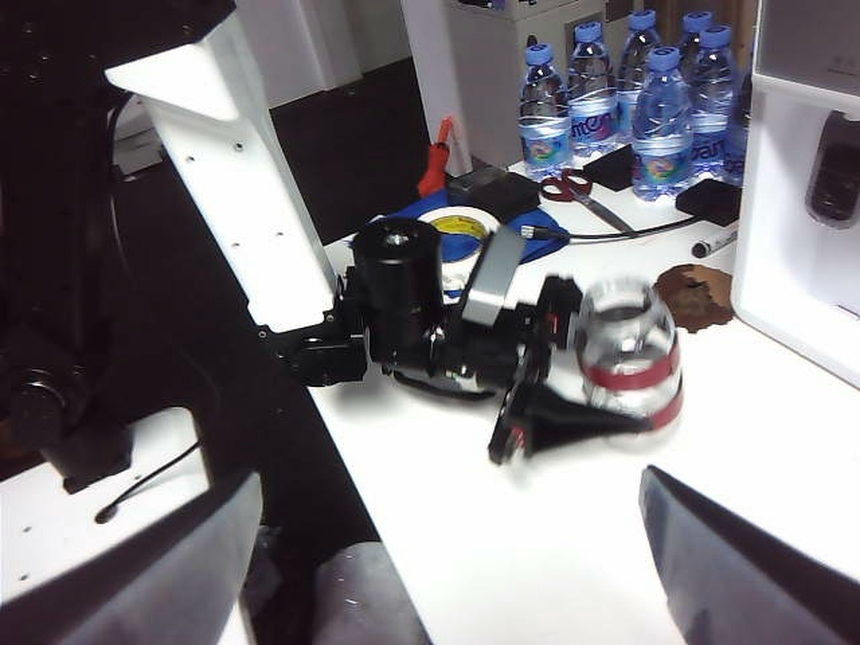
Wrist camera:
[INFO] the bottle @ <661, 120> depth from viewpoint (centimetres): 68.7
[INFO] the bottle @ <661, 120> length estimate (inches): 6.3
